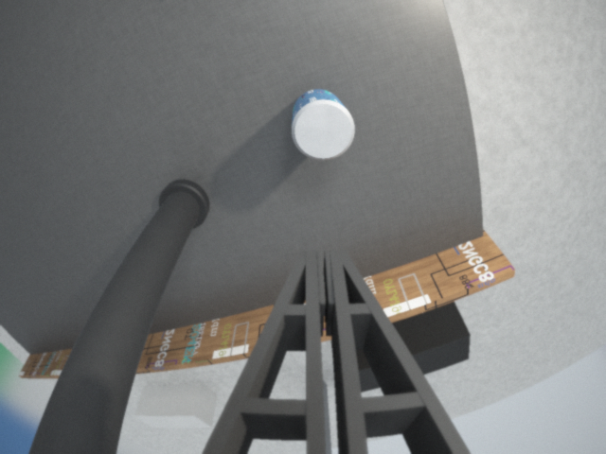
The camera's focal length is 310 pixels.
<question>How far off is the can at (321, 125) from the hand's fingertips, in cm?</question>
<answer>27.7 centimetres.</answer>
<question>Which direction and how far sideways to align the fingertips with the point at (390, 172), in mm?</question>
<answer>Right 137 millimetres.</answer>
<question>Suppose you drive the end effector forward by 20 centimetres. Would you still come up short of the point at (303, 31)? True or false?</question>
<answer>True.</answer>
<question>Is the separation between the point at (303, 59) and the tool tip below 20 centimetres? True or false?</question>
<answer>False.</answer>
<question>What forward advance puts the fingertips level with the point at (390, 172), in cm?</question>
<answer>38.4 centimetres.</answer>
